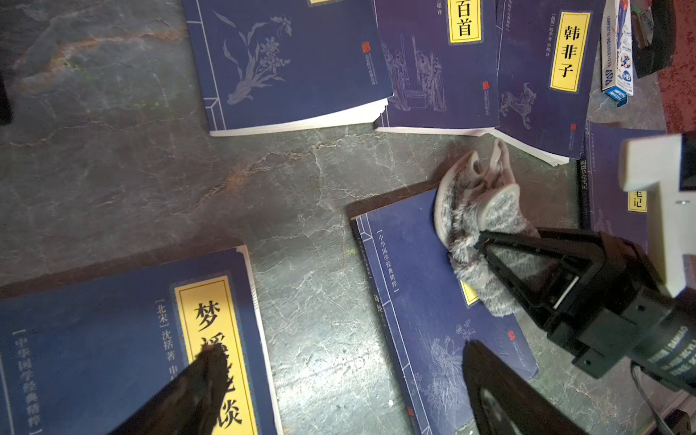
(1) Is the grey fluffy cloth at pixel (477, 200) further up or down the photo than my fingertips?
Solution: up
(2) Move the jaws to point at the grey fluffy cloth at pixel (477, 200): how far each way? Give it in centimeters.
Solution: right 11.4 centimetres, up 0.4 centimetres
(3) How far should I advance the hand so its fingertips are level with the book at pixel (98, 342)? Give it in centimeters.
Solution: 2.6 centimetres
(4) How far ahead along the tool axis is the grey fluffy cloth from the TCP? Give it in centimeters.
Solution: 13.2 centimetres
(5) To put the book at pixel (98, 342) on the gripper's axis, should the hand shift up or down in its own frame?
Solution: down
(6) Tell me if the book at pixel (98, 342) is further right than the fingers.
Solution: no
